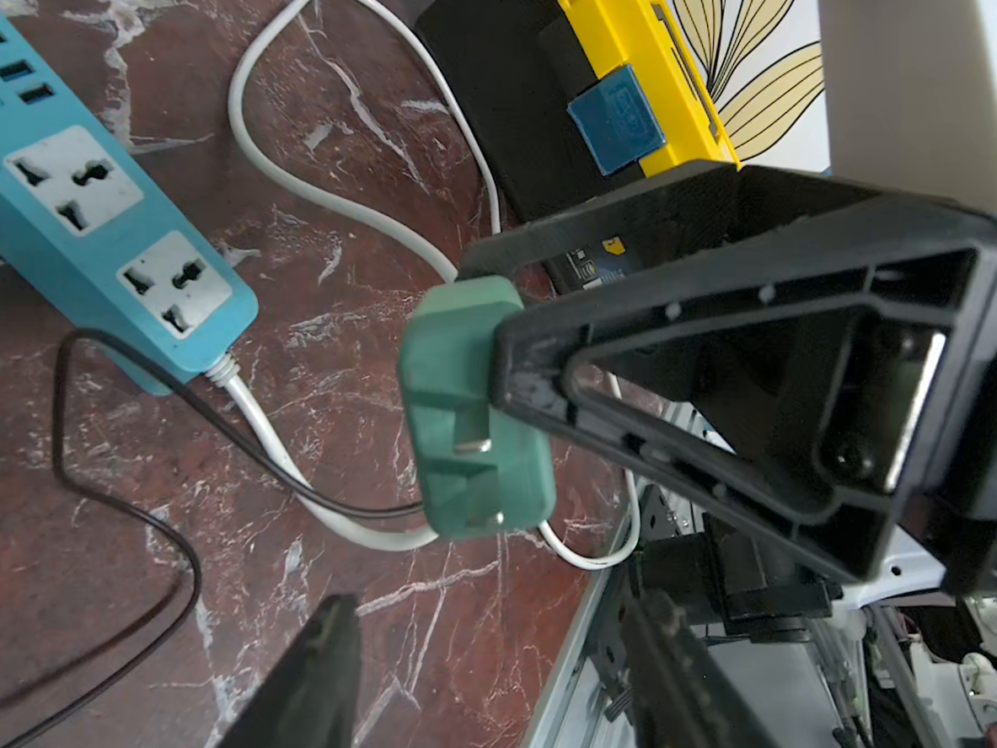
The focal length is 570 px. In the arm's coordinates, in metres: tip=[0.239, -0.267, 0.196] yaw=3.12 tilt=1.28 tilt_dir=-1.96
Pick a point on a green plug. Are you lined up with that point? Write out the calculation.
Green plug: at (472, 423)
Where the gripper would land if it went straight down: (69, 678)
Offset right in the picture ≈ -0.009 m (as if seen from straight overhead; perspective puts the point's pixel right of the landing spot)
Offset up in the picture ≈ 0.029 m
Picture right, in the arm's axes = (cos(yaw), sin(yaw)) = (cos(3.12), sin(3.12)) = (-1.000, 0.022)
Picture up, in the arm's axes = (-sin(yaw), cos(yaw)) = (-0.022, -1.000)
Move = offset right × picture right + offset up × picture up = -0.009 × (-1.000, 0.022) + 0.029 × (-0.022, -1.000) = (0.008, -0.029) m
Target = tip + move = (0.239, -0.267) + (0.008, -0.029) = (0.247, -0.296) m
Length of the move = √(0.008² + (-0.029)²) = 0.030 m
Lined up (within 0.02 m)? 0.030 ≥ 0.02, so no
